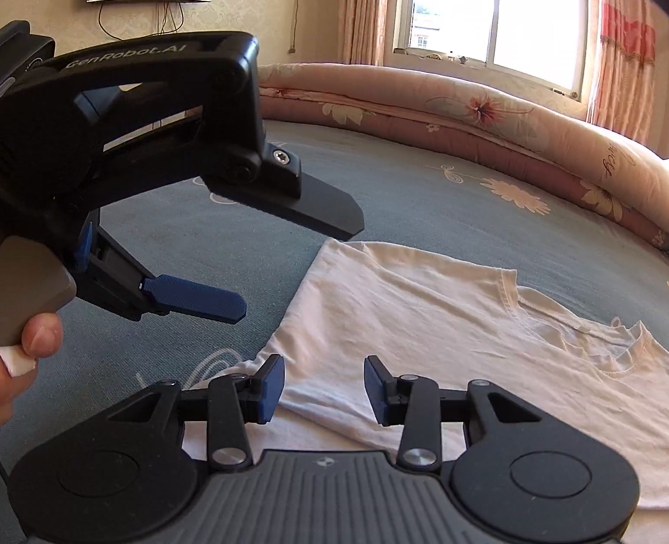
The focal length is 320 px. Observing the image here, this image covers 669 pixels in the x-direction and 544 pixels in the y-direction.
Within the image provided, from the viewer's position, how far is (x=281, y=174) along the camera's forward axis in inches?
3.49

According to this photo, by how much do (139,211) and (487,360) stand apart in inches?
16.00

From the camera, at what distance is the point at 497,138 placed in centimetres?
65.3

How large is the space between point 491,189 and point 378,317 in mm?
432

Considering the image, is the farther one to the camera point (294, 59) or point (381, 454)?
point (294, 59)

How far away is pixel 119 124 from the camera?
0.203 ft

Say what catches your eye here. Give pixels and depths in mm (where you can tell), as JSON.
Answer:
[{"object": "rolled pink floral quilt", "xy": [487, 117], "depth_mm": 630}, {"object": "ribbed collar", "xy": [566, 321], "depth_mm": 241}, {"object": "white T-shirt", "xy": [445, 337], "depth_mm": 218}, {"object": "sunlit window", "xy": [492, 30]}]

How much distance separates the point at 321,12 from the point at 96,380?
9.122 feet

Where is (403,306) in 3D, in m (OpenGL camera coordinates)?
(0.052, -0.026, -0.240)

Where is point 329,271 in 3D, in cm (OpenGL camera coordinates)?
(-0.4, 0.0, -25.8)

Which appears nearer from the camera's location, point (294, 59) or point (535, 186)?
point (535, 186)

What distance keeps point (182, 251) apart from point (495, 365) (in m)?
0.28

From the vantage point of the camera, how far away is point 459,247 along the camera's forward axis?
330 millimetres

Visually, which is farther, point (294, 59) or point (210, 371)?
point (294, 59)

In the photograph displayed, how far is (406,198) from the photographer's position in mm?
433

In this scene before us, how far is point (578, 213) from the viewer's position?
536 millimetres

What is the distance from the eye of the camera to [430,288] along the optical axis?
26.3cm

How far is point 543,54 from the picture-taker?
4.994ft
